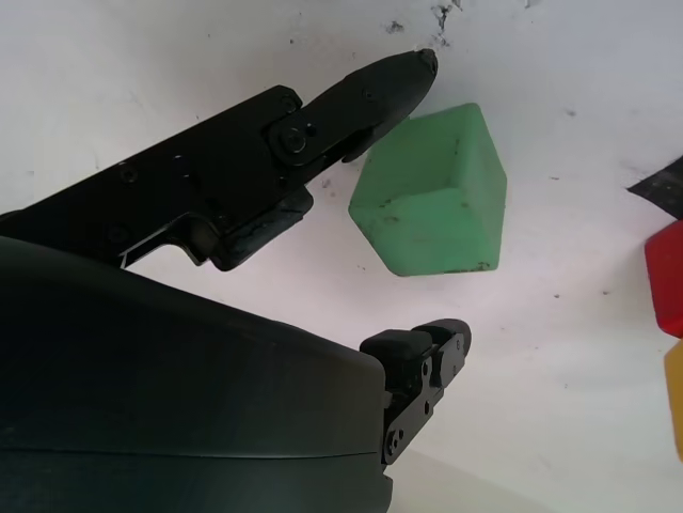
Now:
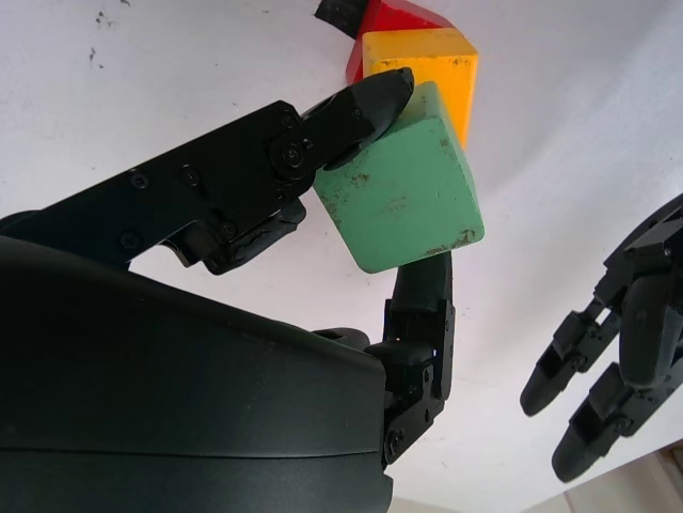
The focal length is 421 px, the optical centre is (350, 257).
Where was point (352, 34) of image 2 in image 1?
[675, 213]
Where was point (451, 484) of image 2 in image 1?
out of view
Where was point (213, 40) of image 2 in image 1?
hidden
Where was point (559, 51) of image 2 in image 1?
out of view
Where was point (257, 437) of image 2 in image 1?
on the gripper
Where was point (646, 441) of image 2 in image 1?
out of view
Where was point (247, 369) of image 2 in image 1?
on the gripper
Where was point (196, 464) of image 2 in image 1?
on the gripper
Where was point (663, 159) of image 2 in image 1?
out of view
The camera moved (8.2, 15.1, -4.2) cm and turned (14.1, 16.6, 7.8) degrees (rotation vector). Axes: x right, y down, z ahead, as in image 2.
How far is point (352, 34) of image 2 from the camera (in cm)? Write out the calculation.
Same point in image 1: (675, 213)
Lens distortion: small
With the camera's turn undone = (675, 213) rotated by (-14.1, -16.6, -7.8) degrees = (510, 287)
Parallax in y = 287 − 34 = 253 px
Pixels from centre = 287 − 257 = 30 px
Depth = (focal length × move down − pixels from centre × move ahead) ÷ parallax = (421 × 15.1 − 30 × (-4.2)) ÷ 253 = (6357.1 − (-126)) ÷ 253 = 6483.1 ÷ 253 = 25.6 cm
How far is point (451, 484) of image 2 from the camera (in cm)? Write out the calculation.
Same point in image 1: out of view, so can't triangulate
Estimated depth ≈ 64.9 cm
